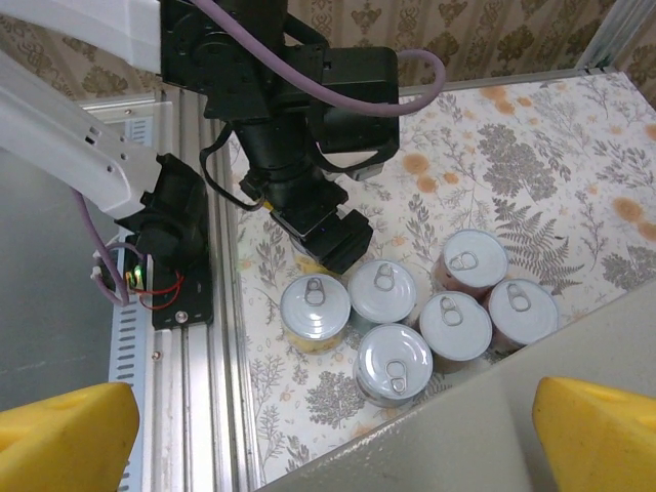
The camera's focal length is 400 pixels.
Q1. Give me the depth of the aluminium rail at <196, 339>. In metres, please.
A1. 0.464

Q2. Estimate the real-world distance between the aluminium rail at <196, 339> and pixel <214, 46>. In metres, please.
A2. 0.343

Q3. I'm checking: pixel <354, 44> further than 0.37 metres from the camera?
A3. Yes.

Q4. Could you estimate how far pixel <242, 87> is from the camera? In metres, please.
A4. 0.237

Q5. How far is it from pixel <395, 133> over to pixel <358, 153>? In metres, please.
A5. 0.031

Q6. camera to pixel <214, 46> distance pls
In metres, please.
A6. 0.215

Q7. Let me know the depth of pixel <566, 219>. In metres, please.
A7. 0.552

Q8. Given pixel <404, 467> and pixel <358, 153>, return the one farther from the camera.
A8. pixel <358, 153>

